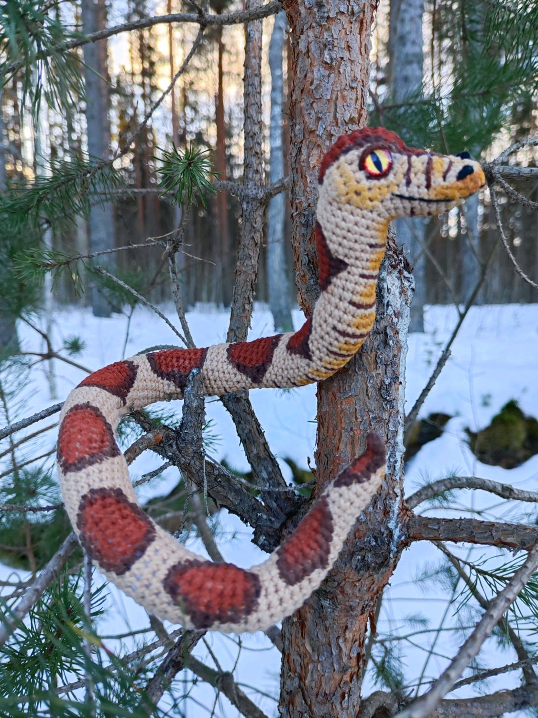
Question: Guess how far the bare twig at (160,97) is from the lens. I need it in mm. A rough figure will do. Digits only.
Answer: 464

